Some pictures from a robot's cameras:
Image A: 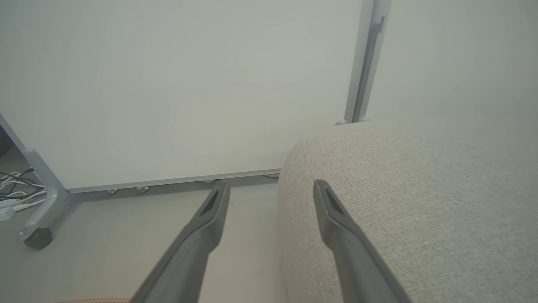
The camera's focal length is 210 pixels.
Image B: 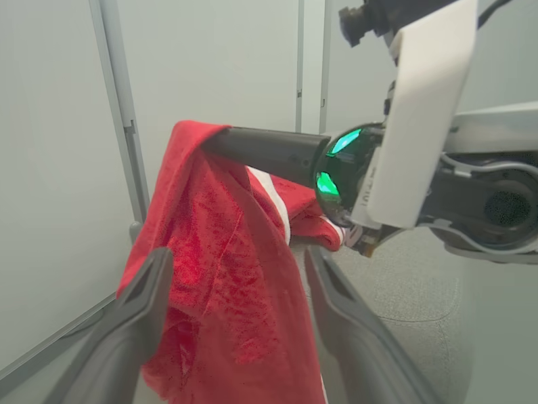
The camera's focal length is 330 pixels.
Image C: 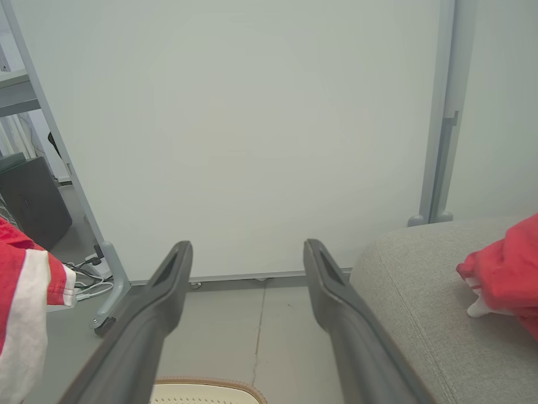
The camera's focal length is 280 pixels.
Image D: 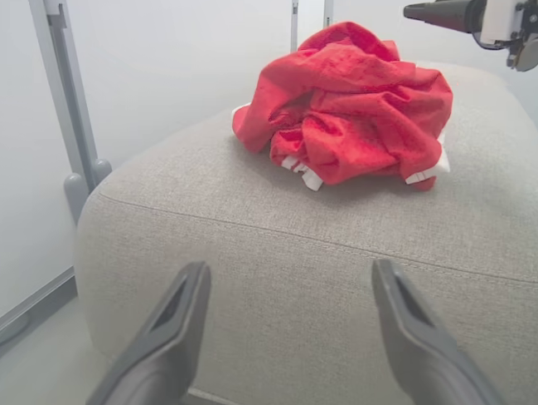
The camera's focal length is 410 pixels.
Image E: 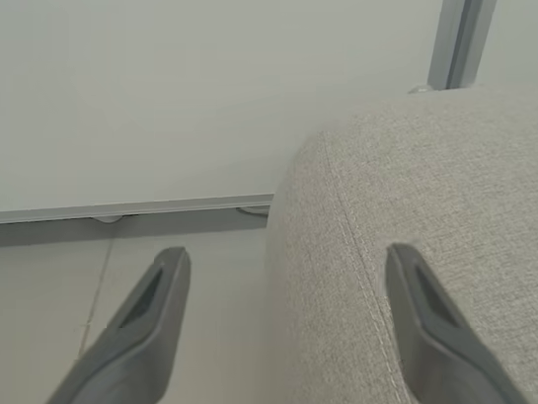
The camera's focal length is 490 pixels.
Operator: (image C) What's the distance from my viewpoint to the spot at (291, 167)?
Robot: 754 mm.
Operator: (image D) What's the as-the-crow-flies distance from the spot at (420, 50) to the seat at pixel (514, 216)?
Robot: 1140 mm.
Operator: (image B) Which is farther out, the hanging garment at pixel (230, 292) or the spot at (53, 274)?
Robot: The spot at (53, 274).
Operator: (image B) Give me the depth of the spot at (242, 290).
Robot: 185 mm.
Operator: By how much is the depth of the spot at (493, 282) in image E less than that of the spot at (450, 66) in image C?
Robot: 468 mm.
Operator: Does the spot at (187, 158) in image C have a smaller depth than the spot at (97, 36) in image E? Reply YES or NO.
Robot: NO.
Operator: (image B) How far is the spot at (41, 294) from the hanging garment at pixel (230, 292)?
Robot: 701 mm.
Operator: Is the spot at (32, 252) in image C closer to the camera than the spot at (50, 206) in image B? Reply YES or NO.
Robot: YES.
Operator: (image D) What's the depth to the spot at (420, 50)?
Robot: 1329 mm.
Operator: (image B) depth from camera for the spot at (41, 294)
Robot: 673 mm.
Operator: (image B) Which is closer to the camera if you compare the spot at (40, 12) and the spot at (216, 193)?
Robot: The spot at (216, 193).
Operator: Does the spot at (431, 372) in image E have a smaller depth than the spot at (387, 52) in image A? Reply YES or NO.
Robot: YES.
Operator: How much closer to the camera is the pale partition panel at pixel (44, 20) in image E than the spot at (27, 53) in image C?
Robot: 88 mm.
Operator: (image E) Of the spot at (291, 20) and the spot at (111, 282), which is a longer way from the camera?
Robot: The spot at (111, 282).
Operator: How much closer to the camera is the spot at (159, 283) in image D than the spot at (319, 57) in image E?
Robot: 212 mm.
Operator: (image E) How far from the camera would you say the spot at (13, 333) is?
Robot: 620 mm.
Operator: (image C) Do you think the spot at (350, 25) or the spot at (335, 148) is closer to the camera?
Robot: The spot at (350, 25).
